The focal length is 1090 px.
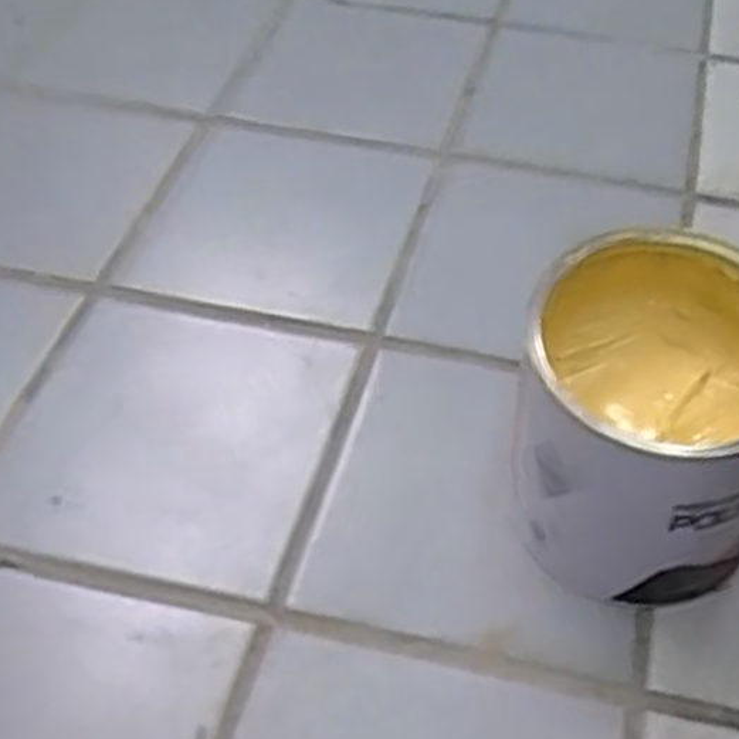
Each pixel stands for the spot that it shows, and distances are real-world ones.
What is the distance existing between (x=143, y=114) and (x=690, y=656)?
62.2 centimetres

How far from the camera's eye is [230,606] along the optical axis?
0.653 meters

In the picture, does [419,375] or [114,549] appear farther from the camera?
[419,375]

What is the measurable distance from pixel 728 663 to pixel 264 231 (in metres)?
0.554

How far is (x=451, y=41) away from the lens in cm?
101.3

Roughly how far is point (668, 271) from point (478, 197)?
304mm

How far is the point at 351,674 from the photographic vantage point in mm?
624

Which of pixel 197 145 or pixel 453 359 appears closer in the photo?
pixel 453 359

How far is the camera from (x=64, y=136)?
0.968 metres

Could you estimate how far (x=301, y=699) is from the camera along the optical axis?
61.4 cm

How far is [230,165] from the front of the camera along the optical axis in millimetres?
951

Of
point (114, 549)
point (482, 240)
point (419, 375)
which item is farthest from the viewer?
point (482, 240)

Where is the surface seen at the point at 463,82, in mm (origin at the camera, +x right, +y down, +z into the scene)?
(89, -274, 1010)

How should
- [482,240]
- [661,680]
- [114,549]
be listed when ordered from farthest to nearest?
1. [482,240]
2. [114,549]
3. [661,680]

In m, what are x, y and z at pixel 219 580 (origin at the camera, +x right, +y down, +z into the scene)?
(-0.084, 0.119, 0.663)

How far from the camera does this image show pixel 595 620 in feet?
2.076

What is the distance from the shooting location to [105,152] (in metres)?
0.969

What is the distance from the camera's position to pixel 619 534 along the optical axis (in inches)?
22.91

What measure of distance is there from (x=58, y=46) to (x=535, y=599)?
85.6 centimetres

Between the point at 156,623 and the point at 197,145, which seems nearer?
the point at 156,623

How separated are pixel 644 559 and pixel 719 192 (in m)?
0.397

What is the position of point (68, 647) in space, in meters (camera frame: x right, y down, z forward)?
(-0.161, 0.148, 0.641)

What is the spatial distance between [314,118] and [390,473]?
1.376 ft
